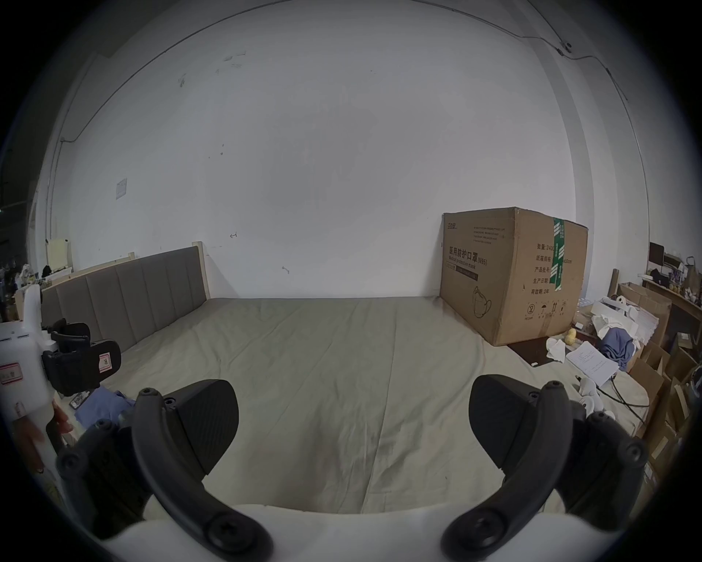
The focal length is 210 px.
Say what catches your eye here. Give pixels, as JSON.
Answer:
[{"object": "shirt", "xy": [101, 408]}]

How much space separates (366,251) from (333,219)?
0.252 m

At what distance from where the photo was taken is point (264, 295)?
121.3cm

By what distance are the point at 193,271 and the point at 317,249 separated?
785 millimetres

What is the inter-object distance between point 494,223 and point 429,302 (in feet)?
1.855

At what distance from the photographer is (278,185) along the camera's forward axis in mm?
1053

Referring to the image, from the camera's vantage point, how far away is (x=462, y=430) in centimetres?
32.0

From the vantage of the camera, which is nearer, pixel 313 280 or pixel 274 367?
pixel 274 367

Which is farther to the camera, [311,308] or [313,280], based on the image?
[313,280]

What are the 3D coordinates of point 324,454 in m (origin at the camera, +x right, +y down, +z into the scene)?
(-0.048, 0.320, 0.298)

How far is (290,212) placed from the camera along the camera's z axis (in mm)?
1093

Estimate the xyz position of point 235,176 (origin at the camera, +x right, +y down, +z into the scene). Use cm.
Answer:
(-69.1, -62.9, 103.0)

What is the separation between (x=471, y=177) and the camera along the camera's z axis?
1025 millimetres

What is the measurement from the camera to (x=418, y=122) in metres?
0.945

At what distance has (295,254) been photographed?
115.4 centimetres

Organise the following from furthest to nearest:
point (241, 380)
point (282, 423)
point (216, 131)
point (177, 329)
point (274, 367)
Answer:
point (216, 131), point (177, 329), point (274, 367), point (241, 380), point (282, 423)

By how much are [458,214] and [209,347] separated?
4.059 ft

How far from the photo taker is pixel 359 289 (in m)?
1.204
